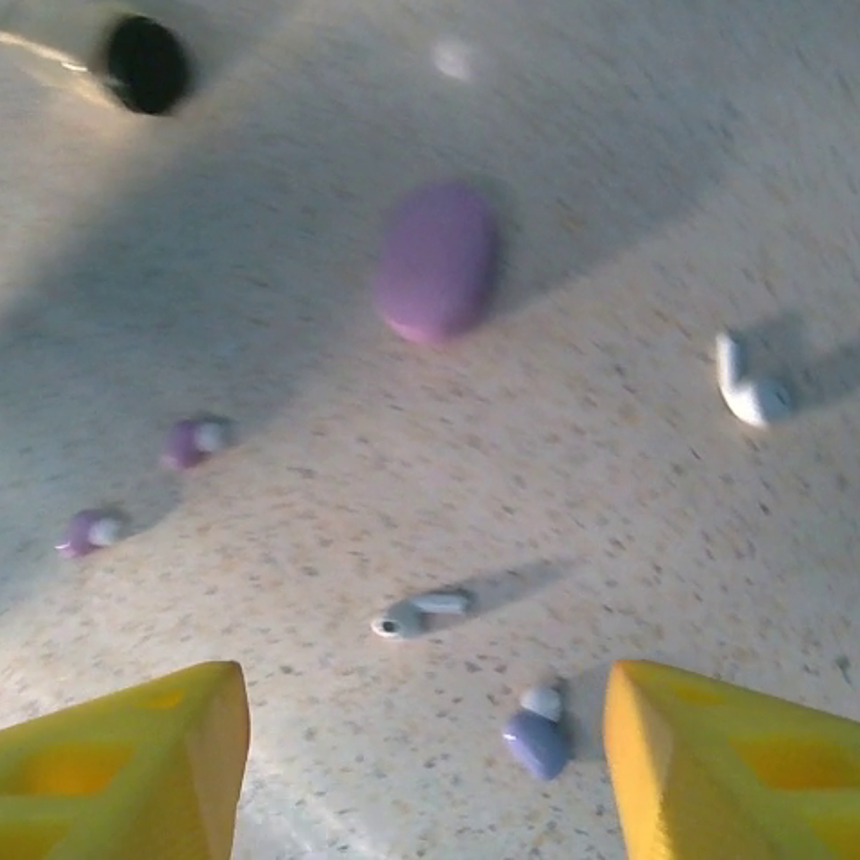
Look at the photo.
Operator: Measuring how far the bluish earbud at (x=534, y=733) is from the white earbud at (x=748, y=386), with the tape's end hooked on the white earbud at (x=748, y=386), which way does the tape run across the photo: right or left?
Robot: left
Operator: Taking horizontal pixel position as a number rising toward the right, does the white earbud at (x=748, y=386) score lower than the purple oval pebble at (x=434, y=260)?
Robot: no
